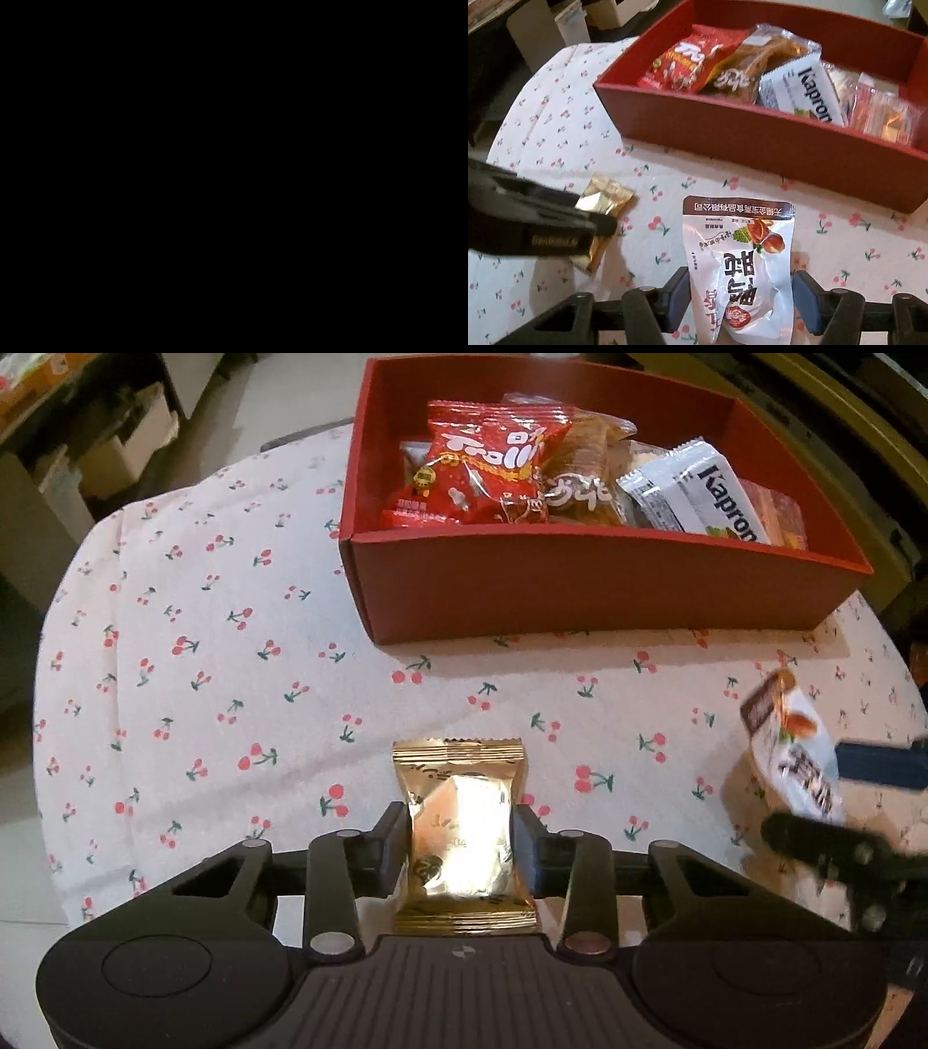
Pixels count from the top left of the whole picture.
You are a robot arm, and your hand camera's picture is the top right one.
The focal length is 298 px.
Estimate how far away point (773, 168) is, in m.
0.24
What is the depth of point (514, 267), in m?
0.21
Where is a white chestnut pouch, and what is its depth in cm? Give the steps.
Pixel: (743, 273)
Opposite edges: (736, 340), (738, 197)
Span in pixels = √((738 - 736)² + (340 - 197)²) = 143 px
Physical span ≈ 7.6 cm
Distance from the camera = focal length · physical span / span in pixels = 298 · 7.6 / 143 = 15.8 cm
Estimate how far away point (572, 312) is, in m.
0.07
